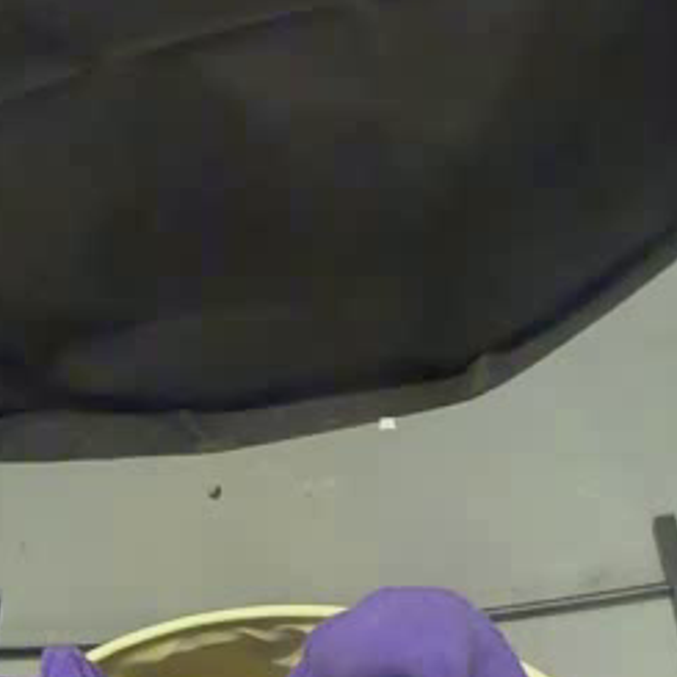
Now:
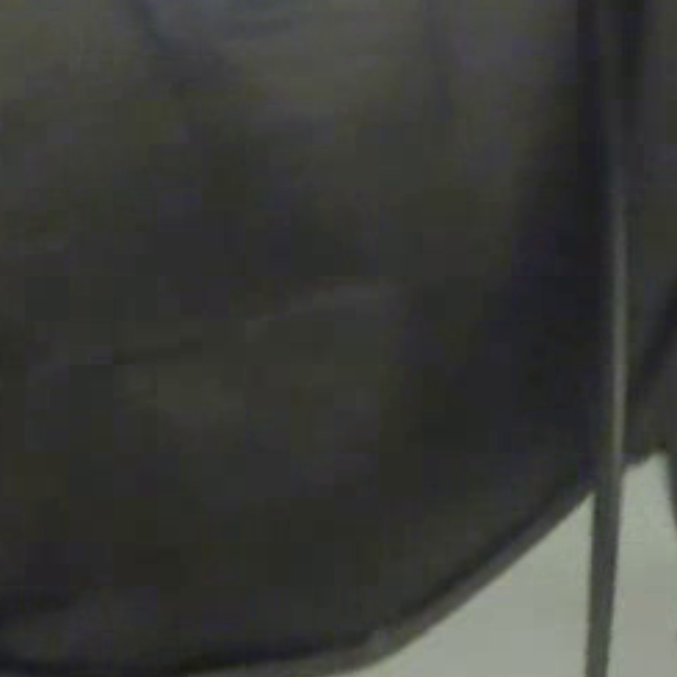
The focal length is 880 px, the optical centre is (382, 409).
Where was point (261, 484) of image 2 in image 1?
[361, 195]
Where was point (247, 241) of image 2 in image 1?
out of view
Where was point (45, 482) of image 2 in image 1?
[116, 192]
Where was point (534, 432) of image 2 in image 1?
[666, 158]
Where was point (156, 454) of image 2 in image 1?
[243, 158]
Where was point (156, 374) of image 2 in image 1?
[247, 65]
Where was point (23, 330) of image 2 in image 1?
[96, 18]
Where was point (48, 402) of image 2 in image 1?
[122, 98]
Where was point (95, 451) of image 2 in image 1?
[174, 155]
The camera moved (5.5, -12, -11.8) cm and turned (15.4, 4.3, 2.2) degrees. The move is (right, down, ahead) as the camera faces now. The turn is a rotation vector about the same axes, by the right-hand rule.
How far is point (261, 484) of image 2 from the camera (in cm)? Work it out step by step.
Match in image 1: (361, 195)
Lens distortion: too large to triangulate
Depth: about 117.6 cm
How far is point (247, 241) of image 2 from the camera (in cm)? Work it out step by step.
Match in image 1: out of view, so can't triangulate
Depth: about 103.9 cm
